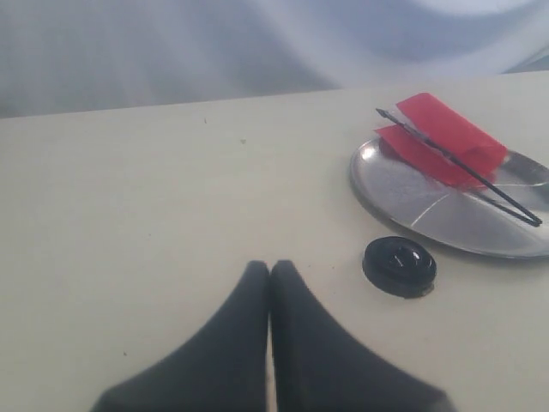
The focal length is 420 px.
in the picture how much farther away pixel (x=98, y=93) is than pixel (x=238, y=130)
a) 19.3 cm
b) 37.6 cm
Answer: b
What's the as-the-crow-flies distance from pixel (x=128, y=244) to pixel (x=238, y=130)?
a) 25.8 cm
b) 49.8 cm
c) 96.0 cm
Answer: a
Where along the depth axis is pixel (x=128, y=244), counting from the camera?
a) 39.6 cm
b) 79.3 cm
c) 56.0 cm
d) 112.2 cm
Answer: a
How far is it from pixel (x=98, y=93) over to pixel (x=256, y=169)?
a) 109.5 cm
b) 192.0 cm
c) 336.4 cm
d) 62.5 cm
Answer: d
